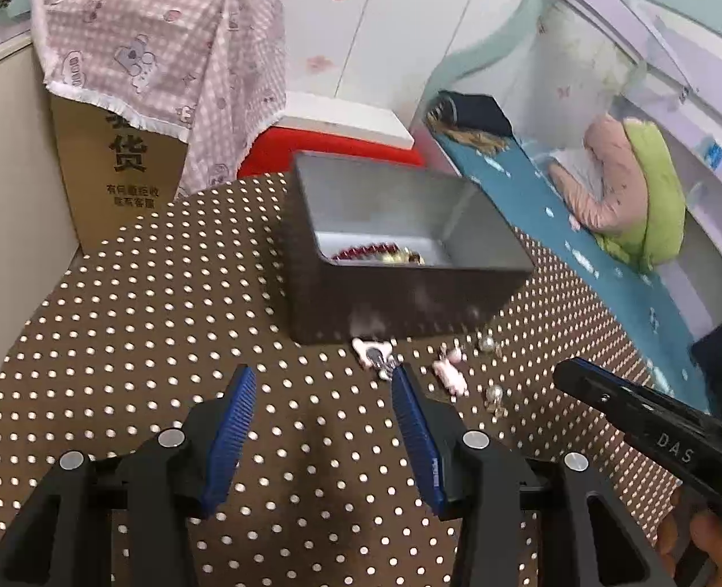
is the red bench seen at 325,141 more distant from the lens than the round dotted table seen at 143,358
Yes or no? -> yes
is the pink clip seen at 374,353 closer than 0.09 m to the camera
Yes or no? -> no
Is the grey metal tin seen at 405,301 less than 0.41 m from the camera? Yes or no? -> yes
Depth-wise, the pink checked cloth seen at 154,50 or the teal sheet seen at 553,221: which comes first? Tell me briefly. -> Should be the pink checked cloth.
How much greater is the camera distance to the point at 354,386 than to the point at 100,404? Tell me briefly. -> Roughly 0.06 m.
Tell me whether the point at 574,185 is closer to the camera than the point at 111,18. Yes or no? -> no
